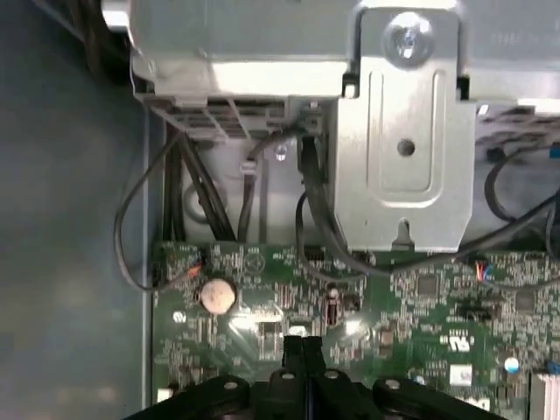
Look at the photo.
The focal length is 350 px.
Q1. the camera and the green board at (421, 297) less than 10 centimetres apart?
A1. no

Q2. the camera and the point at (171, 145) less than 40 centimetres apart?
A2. yes

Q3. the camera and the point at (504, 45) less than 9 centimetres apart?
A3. no

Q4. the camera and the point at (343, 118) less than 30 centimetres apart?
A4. yes

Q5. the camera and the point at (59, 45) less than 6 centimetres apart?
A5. no

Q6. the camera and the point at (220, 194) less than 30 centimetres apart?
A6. yes

